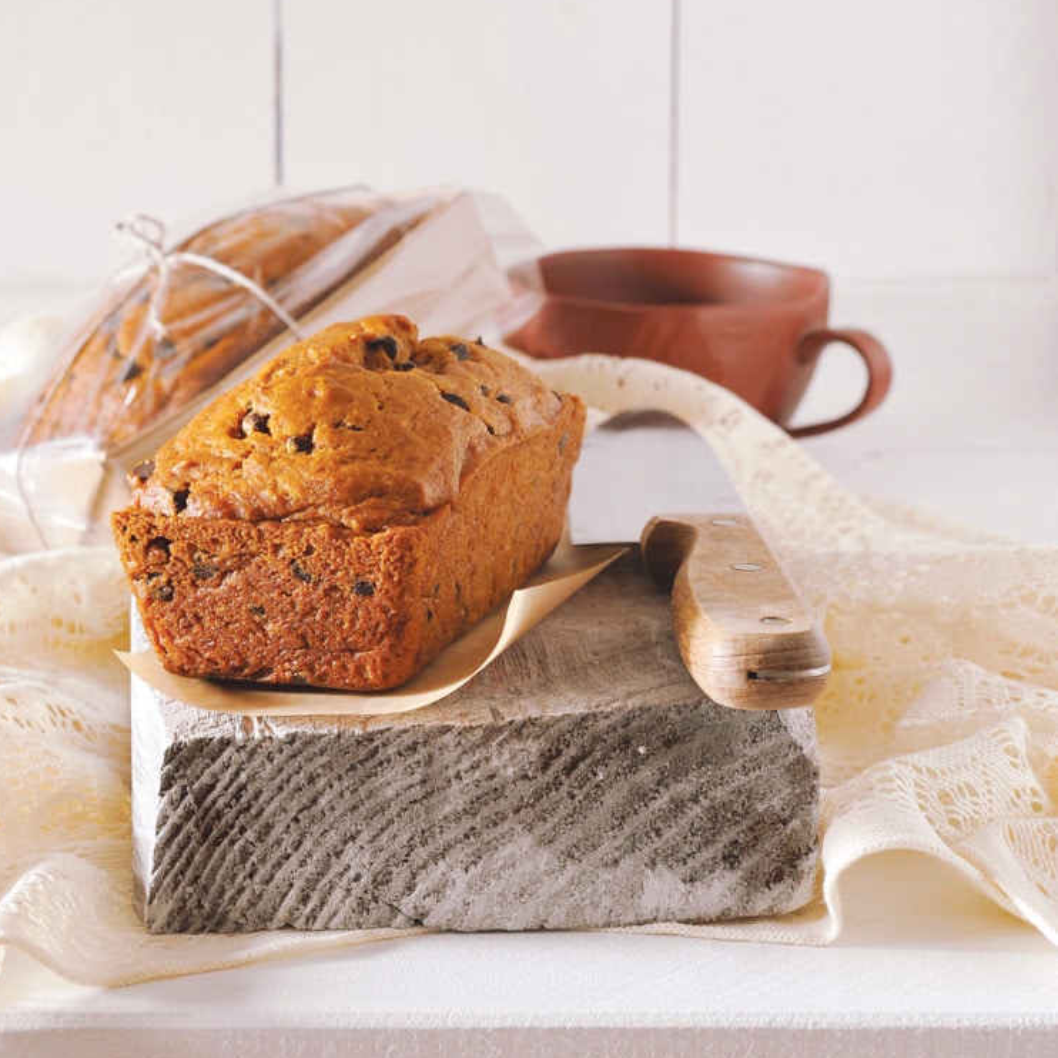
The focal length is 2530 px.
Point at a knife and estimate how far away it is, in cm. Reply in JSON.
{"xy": [699, 559], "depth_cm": 65.2}
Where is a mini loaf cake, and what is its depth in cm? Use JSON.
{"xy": [348, 508], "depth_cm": 62.4}
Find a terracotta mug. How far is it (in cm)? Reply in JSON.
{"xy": [700, 322], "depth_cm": 98.8}
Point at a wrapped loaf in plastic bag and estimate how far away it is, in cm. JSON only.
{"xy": [218, 334], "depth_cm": 86.2}
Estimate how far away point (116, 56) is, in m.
1.253
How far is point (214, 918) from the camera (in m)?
0.611
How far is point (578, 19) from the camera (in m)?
1.246
